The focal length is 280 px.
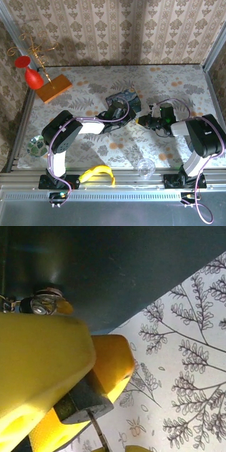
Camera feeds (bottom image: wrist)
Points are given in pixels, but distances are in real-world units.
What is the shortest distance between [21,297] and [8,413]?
49 millimetres

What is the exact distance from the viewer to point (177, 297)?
0.138 m

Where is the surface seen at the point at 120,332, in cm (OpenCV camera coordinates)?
(0.5, -0.4, 18.2)

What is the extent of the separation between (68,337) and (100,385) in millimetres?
28

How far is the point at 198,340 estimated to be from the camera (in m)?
0.124

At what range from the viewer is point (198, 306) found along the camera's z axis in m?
0.125

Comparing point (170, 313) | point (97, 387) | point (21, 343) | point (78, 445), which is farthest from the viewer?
point (78, 445)

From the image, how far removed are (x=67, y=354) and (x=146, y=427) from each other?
3.75 inches

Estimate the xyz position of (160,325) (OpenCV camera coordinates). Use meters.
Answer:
(0.025, -0.007, 0.148)

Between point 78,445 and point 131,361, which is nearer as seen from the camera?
point 131,361

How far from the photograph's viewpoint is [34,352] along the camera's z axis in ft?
0.240

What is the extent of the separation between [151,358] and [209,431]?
0.051m

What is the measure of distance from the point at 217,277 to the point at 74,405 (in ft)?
0.260

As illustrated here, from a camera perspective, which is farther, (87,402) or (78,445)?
(78,445)

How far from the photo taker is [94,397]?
90 millimetres

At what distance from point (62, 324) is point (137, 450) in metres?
0.043

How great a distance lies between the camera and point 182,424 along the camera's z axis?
13.1 centimetres

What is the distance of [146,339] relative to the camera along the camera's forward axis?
0.516ft

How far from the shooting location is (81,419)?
3.63 inches

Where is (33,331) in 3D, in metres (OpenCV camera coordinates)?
(-0.021, -0.002, 0.075)

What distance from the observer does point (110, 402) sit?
10.1cm

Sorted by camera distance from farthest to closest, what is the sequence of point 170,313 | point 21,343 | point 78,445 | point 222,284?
1. point 78,445
2. point 170,313
3. point 222,284
4. point 21,343

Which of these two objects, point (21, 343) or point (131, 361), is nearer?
point (21, 343)
